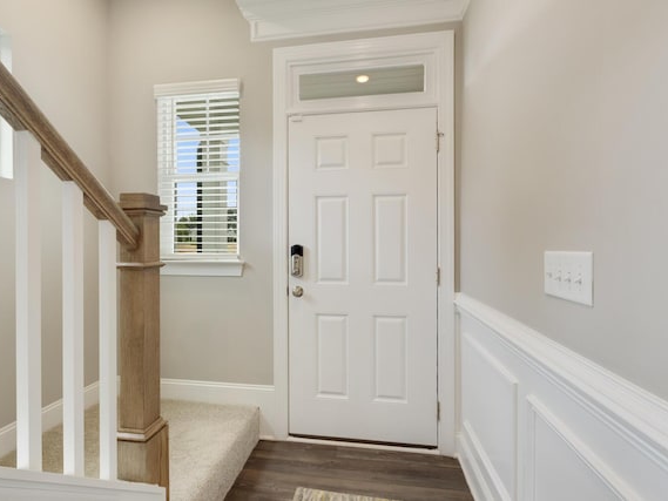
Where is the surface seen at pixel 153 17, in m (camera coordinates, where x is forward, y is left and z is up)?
(2.39, 1.25, 1.62)

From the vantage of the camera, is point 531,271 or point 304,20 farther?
point 304,20

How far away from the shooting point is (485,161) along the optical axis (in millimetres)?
1705

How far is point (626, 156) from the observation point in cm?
78

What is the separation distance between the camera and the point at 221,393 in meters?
2.34

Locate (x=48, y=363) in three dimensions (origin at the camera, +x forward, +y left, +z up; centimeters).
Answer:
(196, 164, -65)

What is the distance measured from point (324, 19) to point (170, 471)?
8.63ft

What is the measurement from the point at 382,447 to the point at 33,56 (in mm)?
3039

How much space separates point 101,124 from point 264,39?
1.26 metres

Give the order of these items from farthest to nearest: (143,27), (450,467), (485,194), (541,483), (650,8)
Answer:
1. (143,27)
2. (450,467)
3. (485,194)
4. (541,483)
5. (650,8)

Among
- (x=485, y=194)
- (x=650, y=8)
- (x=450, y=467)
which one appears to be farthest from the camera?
(x=450, y=467)

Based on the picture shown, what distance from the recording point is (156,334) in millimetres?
1130

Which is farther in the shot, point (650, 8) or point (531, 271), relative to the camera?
point (531, 271)

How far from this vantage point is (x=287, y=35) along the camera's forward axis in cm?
224

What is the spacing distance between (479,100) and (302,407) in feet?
6.75

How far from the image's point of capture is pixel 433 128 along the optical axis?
84.4 inches

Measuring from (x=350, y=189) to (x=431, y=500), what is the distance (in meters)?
1.72

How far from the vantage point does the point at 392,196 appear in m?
2.18

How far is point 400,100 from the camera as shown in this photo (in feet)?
7.07

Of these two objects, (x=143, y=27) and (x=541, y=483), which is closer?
(x=541, y=483)

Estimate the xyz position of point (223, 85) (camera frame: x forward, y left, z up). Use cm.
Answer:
(230, 73, 109)

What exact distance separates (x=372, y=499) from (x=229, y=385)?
1.12 m

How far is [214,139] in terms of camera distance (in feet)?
7.74
